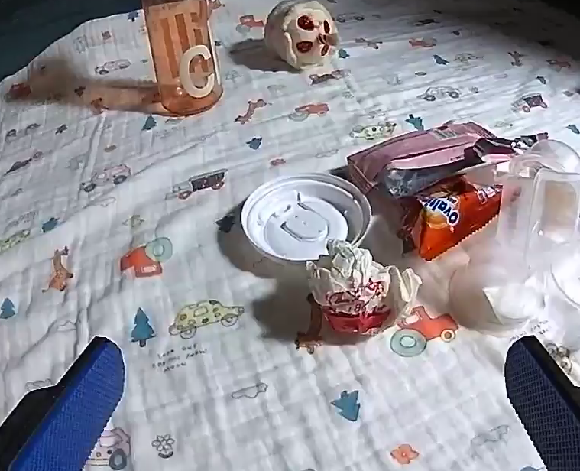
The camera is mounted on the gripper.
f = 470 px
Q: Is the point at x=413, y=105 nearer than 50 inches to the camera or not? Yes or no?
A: yes
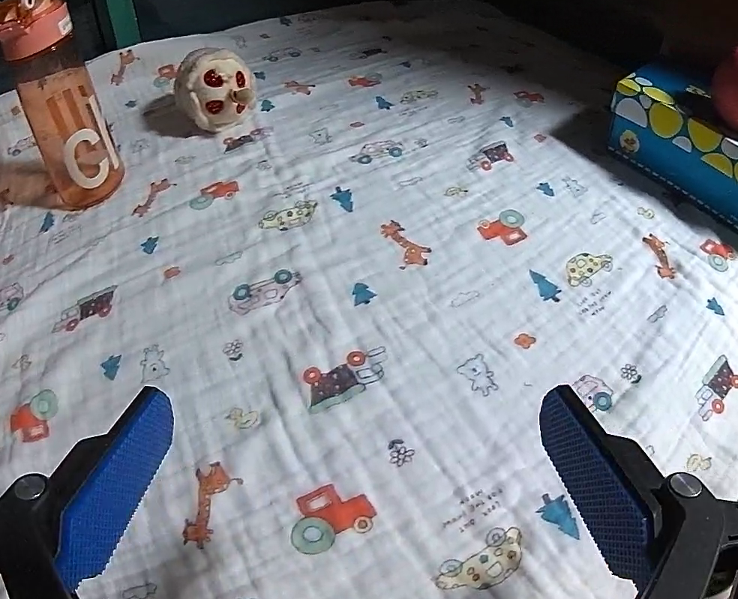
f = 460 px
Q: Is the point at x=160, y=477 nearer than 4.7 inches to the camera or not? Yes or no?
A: no
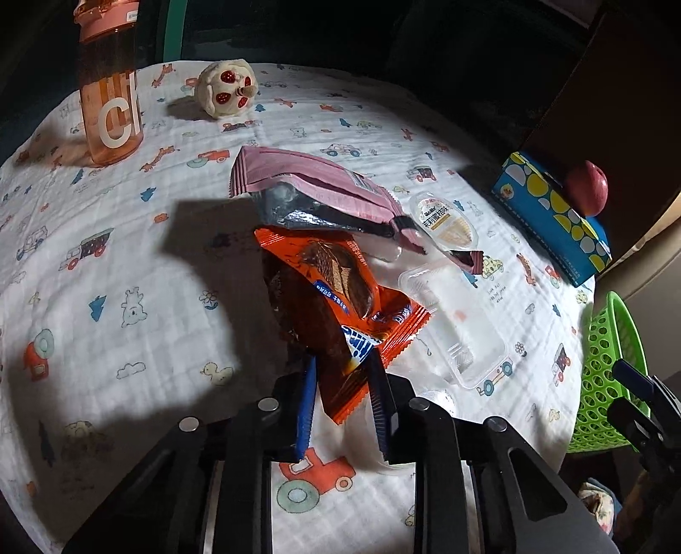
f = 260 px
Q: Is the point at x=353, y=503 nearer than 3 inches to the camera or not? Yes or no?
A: no
